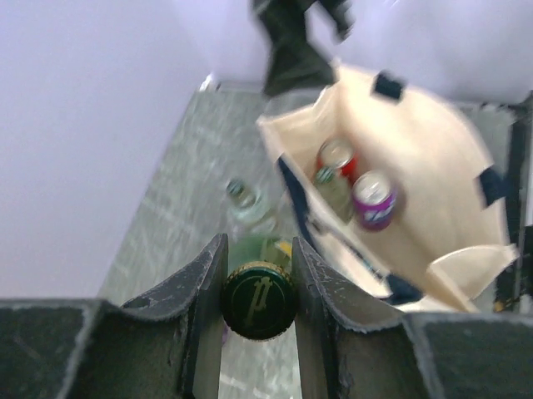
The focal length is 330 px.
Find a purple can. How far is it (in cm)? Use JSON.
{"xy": [375, 193], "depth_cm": 49.0}
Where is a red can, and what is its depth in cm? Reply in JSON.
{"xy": [337, 155], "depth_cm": 53.5}
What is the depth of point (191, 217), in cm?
70.2
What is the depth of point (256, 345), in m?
0.559
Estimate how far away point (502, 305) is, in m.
0.495
